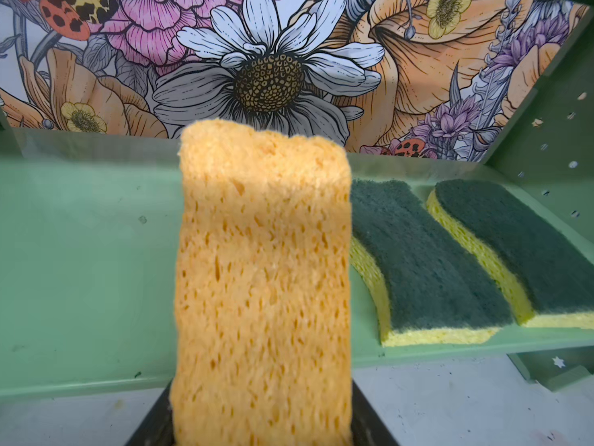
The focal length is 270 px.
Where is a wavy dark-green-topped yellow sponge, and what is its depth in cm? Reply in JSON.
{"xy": [439, 301], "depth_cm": 13.5}
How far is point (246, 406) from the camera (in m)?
0.066
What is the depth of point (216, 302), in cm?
7.2
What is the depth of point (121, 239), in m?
0.162
